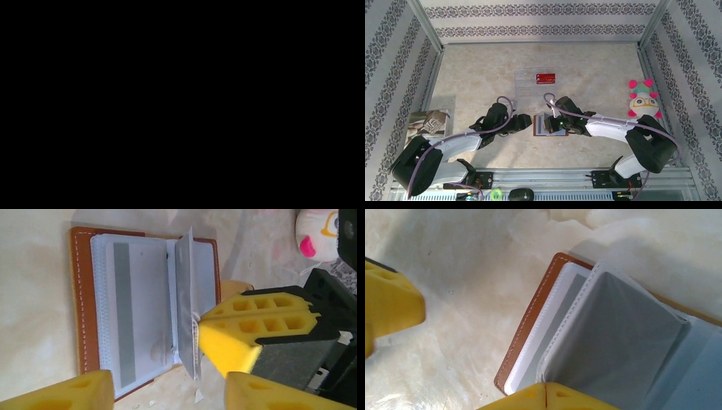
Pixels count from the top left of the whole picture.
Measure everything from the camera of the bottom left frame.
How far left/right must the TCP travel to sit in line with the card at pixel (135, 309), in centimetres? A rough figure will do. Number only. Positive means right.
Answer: -2
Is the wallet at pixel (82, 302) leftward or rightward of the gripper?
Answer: left
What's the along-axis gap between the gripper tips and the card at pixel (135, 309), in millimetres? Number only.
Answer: 78
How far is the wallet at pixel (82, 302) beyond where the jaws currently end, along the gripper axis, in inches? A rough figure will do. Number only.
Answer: 2
